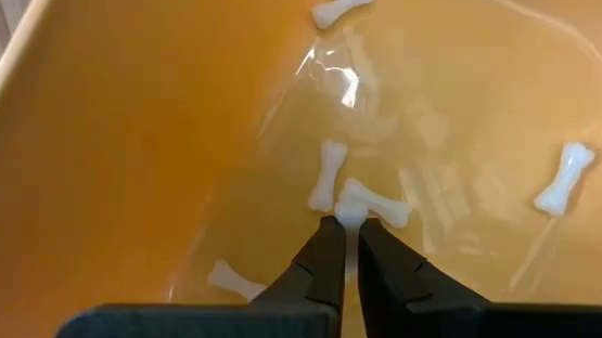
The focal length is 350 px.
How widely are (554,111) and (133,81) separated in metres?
0.130

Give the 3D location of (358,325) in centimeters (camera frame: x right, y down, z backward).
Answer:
(2.0, 5.4, -11.9)

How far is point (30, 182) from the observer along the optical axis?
7.2cm

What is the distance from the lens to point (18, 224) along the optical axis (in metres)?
0.073

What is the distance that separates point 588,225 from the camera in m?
0.106

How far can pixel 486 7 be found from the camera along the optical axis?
121 mm

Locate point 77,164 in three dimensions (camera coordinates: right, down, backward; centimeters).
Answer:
(-4.9, -0.1, -7.9)

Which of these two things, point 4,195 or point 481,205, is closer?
point 4,195

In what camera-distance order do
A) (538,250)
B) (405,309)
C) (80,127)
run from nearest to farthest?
(405,309) → (80,127) → (538,250)

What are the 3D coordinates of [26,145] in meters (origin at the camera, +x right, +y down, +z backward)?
(-0.052, -0.004, -0.069)

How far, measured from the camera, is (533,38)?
4.65 inches

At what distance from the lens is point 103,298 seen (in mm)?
102

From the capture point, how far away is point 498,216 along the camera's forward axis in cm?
11.7

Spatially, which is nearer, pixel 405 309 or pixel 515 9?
pixel 405 309

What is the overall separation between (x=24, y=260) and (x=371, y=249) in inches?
2.95

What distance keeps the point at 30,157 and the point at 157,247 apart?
5.2cm

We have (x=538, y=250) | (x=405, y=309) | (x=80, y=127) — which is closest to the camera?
(x=405, y=309)

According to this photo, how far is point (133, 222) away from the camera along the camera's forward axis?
0.101 m

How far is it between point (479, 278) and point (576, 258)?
0.097 feet

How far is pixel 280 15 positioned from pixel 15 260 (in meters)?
0.099

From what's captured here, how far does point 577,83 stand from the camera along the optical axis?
115 millimetres

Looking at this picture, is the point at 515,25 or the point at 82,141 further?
the point at 515,25

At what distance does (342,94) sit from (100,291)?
9.7 cm
